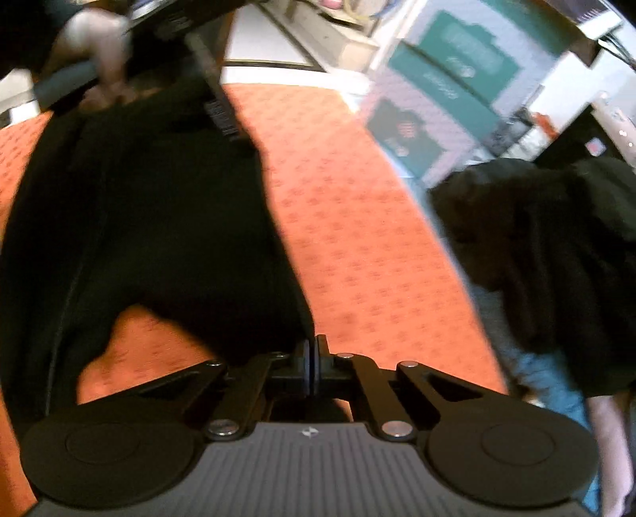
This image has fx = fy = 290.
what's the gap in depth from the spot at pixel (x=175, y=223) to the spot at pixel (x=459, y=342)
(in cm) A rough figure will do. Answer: 4 cm
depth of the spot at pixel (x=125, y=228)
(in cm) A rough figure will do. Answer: 20 cm
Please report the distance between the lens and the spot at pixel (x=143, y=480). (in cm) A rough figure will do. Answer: 4 cm
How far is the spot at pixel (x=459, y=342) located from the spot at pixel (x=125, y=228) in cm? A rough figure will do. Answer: 31 cm
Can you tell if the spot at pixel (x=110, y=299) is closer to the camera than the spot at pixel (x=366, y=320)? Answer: Yes
